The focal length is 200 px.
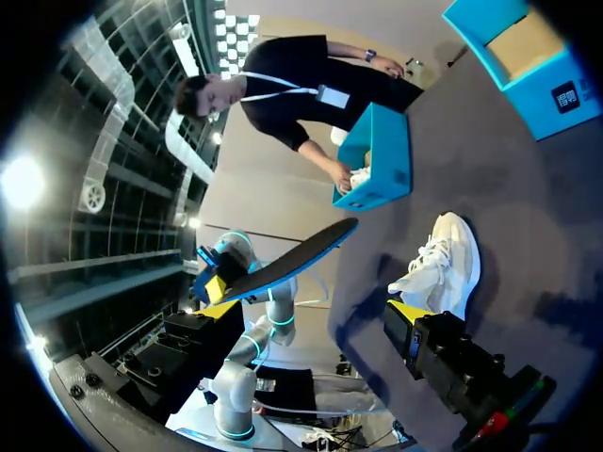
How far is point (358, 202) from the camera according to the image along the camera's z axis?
2.423 ft

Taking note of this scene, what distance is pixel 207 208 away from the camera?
1.674 metres

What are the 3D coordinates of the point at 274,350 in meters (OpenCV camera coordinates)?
(-0.471, 1.399, 1.995)

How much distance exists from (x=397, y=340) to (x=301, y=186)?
193.4 centimetres

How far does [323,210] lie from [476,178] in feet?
5.477

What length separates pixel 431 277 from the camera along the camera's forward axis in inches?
10.73

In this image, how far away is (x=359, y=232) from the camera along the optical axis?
86.8cm

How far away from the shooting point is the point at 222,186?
1753 millimetres

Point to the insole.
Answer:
[291,260]

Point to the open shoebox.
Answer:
[518,48]

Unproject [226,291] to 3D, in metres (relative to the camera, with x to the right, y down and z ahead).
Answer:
(-0.118, 0.080, 0.238)

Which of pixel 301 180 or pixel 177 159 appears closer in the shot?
pixel 301 180

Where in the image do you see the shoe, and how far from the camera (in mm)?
[443,264], 283 mm

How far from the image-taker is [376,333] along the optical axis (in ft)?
1.864

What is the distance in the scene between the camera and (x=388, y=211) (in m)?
0.650

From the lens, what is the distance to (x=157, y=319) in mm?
3832

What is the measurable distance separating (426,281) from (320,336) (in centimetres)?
220.1

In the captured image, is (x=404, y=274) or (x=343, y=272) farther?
(x=343, y=272)

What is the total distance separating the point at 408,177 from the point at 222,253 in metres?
0.529

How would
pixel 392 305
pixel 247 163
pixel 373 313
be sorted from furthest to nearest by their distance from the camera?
pixel 247 163 > pixel 373 313 > pixel 392 305
